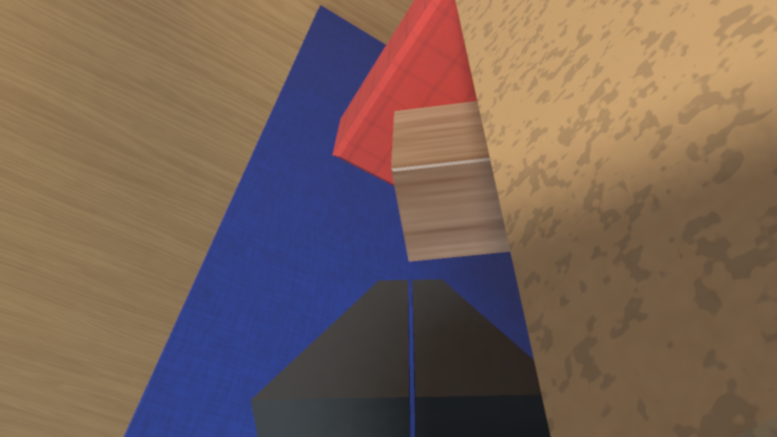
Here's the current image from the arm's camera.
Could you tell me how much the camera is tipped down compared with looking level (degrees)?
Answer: about 51°
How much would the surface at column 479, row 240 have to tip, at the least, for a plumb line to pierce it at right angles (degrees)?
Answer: about 0°
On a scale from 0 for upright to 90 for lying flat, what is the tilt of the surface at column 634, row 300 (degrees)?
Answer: about 0°
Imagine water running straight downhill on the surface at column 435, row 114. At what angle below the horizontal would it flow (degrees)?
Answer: about 90°
